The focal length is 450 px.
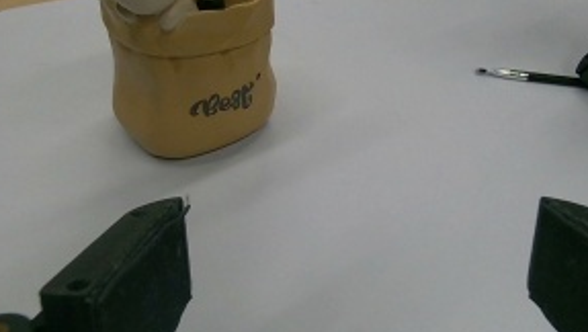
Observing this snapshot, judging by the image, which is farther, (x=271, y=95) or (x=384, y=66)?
(x=384, y=66)

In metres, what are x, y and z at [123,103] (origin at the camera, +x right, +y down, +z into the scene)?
(-0.082, -0.030, 0.222)

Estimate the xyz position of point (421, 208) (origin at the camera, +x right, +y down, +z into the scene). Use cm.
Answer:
(6.5, 2.1, 22.2)

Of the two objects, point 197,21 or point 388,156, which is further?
point 388,156

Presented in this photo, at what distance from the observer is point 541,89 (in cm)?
30.7

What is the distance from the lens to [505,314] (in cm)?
18.1

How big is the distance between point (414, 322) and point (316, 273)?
0.05 m

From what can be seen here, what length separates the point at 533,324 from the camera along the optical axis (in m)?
0.18

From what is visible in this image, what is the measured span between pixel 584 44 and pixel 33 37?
416mm

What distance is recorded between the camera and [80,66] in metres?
0.29

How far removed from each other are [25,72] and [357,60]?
21.3cm

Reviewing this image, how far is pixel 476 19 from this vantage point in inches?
14.87

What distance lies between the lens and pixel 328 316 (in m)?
0.18

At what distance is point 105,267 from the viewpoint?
2.74 inches

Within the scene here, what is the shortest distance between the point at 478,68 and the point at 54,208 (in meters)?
0.28

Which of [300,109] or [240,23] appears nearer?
[240,23]

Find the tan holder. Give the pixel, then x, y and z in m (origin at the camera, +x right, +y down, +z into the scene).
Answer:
[191, 64], at (-0.044, -0.044, 0.200)

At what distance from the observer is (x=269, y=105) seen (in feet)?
0.81
